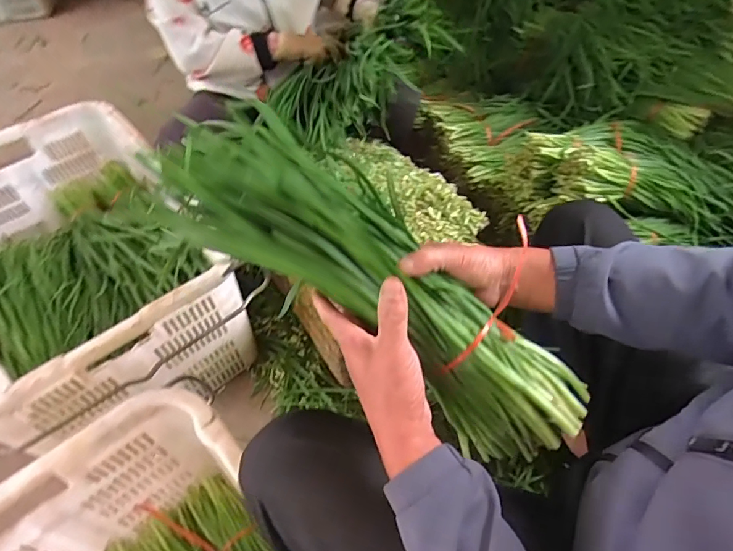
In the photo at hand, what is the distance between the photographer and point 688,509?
254 millimetres

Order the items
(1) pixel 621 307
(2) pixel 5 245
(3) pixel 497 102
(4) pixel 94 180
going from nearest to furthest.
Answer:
1. (1) pixel 621 307
2. (2) pixel 5 245
3. (4) pixel 94 180
4. (3) pixel 497 102

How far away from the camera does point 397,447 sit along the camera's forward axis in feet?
1.17

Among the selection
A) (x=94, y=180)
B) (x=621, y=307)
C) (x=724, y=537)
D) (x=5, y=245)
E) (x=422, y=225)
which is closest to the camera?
(x=724, y=537)

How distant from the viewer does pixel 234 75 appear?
94.8 centimetres

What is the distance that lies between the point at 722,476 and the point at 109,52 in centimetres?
217.0

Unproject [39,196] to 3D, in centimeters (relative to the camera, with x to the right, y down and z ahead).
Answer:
(-76.4, -18.4, 105.1)

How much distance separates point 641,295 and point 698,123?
863mm

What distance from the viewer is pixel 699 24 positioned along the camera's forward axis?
1049 mm

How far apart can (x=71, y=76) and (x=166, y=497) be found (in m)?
1.73

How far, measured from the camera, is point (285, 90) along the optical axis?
0.95 m

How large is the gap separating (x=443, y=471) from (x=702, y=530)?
166 mm

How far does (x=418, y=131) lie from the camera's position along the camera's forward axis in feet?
4.32

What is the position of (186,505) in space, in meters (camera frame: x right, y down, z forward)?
(-0.297, 0.378, 0.738)

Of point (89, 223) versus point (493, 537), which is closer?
point (493, 537)

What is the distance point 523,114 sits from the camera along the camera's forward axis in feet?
3.90

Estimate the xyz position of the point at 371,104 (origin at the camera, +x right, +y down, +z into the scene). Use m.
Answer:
(0.009, -0.324, 0.851)

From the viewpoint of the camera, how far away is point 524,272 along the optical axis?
1.509 feet

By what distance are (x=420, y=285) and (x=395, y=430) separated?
13.9 centimetres

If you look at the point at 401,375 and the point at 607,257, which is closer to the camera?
the point at 401,375

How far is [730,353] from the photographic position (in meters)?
0.42

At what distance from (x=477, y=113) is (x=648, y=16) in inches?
17.23

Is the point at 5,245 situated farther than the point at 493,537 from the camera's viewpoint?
Yes
